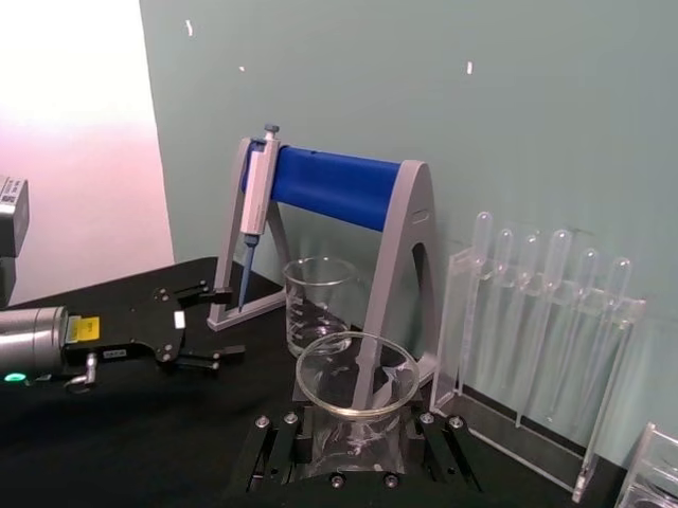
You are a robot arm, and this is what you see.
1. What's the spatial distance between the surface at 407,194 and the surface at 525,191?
About 12.1 cm.
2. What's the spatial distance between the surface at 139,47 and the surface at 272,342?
About 74.8 cm.
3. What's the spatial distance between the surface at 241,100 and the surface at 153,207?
About 45.9 cm.
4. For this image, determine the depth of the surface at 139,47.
The depth is 91.0 cm.
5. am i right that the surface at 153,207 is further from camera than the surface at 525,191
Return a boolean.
True
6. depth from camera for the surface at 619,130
Maybe 33.7 cm.
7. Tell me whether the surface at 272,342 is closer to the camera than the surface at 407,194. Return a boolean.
False
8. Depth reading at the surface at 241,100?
Its depth is about 71.3 cm.
